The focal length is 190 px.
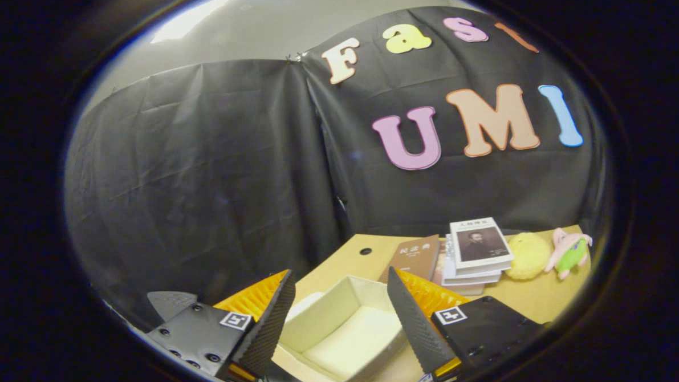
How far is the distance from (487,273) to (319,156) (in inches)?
38.66

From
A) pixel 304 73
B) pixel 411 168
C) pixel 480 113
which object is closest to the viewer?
pixel 480 113

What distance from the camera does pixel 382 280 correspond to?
53.2 cm

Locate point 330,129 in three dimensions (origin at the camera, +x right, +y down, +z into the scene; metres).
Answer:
(-0.054, -0.410, 1.036)

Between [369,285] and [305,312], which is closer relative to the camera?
[305,312]

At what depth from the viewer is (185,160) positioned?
576 mm

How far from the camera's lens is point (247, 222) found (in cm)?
75.2

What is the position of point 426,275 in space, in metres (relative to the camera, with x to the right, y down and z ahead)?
(0.230, 0.251, 0.406)

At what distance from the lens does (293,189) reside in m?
0.932

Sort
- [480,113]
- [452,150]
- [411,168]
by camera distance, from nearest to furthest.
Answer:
[480,113]
[452,150]
[411,168]

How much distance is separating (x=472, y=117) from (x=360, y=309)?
2.894 ft

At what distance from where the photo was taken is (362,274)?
0.612 m

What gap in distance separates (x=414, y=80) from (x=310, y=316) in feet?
3.383

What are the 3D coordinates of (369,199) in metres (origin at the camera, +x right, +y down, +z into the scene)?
(0.172, 0.057, 1.055)

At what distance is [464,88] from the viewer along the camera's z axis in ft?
1.735

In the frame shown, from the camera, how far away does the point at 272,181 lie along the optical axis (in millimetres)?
861

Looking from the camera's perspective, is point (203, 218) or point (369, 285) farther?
point (203, 218)

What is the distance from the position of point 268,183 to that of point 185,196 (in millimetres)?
406

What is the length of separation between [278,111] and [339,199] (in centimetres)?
69.3

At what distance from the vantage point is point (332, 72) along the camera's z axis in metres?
0.926

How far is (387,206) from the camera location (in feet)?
3.259

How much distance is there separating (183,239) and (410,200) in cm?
107.2

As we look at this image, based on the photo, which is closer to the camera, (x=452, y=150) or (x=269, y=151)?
(x=452, y=150)
